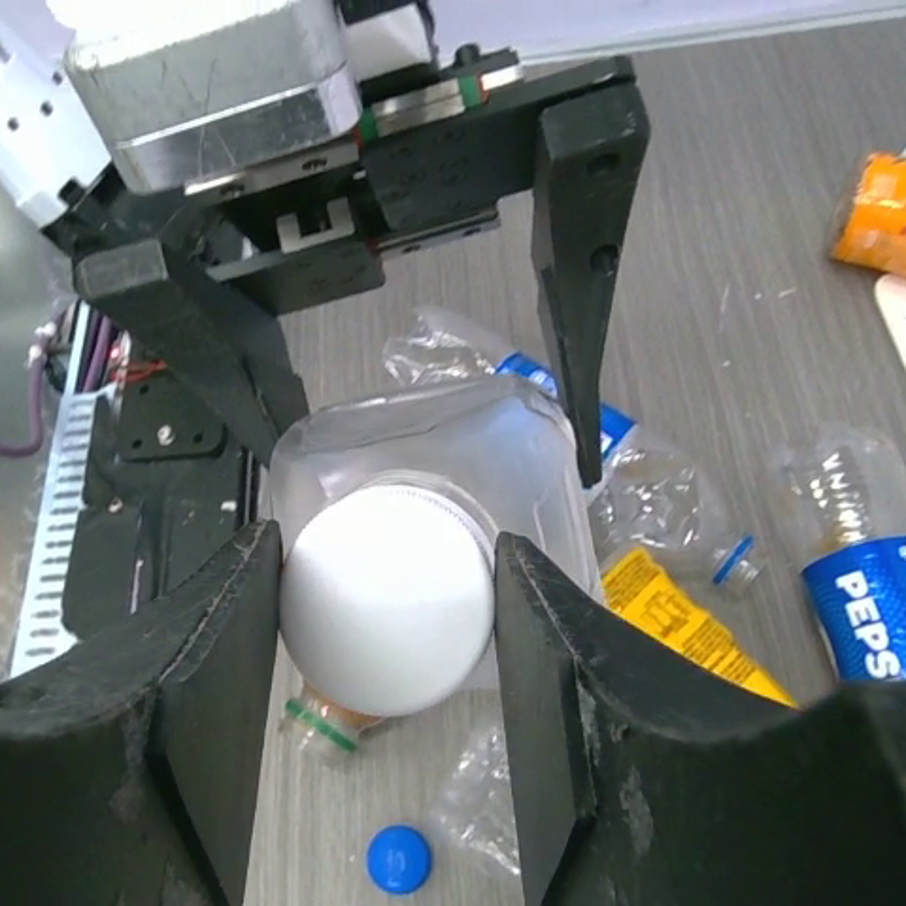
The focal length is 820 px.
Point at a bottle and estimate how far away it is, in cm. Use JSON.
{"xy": [895, 627], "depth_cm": 35.7}
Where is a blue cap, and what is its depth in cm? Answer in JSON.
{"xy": [401, 854], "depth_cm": 38.1}
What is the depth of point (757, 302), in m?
0.507
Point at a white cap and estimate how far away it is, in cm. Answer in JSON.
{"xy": [389, 567], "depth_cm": 14.0}
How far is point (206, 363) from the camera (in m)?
0.213
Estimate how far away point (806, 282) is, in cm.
50.9
